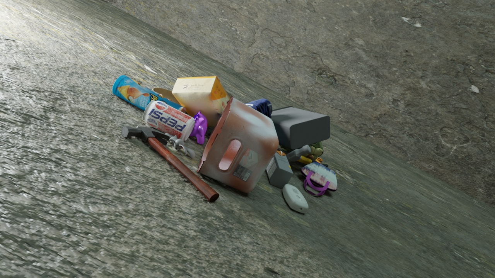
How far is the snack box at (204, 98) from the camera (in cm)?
115.3
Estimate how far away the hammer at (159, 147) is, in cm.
86.5
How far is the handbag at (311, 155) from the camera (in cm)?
142.0
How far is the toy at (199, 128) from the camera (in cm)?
109.6
